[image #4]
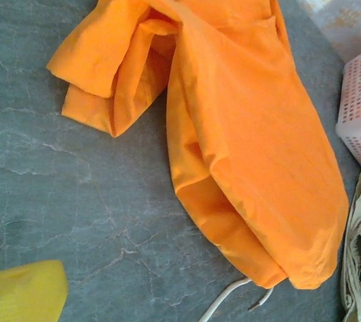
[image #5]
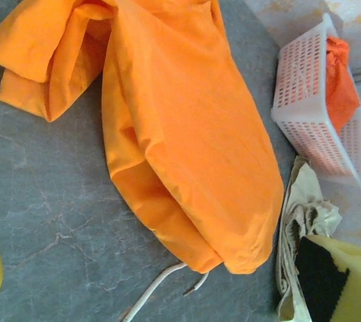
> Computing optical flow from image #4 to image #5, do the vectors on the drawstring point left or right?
left
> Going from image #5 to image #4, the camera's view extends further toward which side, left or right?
left
